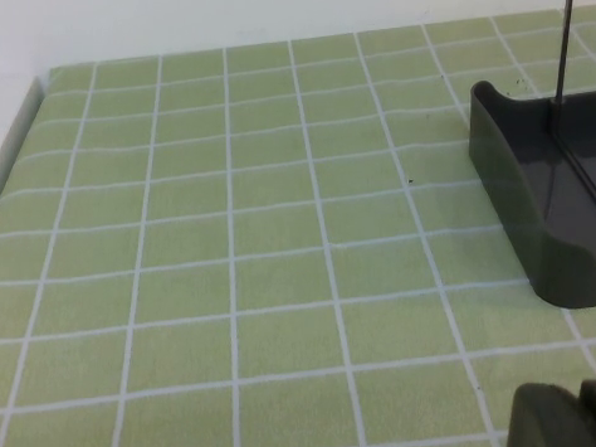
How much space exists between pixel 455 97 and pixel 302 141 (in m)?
0.108

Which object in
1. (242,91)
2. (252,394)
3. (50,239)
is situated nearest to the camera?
(252,394)

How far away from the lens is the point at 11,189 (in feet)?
1.536

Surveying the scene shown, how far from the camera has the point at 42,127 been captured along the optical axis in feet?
1.726

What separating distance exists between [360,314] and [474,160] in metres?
0.135

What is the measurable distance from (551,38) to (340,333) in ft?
1.058

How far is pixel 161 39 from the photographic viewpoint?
1.944ft

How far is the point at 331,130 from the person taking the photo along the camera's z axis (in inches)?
19.26

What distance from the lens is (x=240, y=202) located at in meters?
0.436

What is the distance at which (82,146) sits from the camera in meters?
0.501

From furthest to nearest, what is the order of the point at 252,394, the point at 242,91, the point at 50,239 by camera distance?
the point at 242,91
the point at 50,239
the point at 252,394

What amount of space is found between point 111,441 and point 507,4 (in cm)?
44.9

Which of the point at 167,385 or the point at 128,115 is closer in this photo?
the point at 167,385

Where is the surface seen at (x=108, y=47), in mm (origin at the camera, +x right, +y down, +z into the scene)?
(-147, -137, 593)

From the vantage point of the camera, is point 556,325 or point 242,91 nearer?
point 556,325

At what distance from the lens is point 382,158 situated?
459mm

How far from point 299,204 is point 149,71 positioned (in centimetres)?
21.9

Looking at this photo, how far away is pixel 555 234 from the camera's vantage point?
1.090 feet

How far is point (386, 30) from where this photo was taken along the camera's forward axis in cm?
59.6

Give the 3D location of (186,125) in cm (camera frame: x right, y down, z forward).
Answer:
(-7.5, -6.6, 51.1)

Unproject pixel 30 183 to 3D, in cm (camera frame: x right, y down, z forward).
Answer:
(-16.7, -2.5, 47.2)

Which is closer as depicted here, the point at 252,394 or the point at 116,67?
the point at 252,394

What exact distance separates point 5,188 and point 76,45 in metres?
0.166
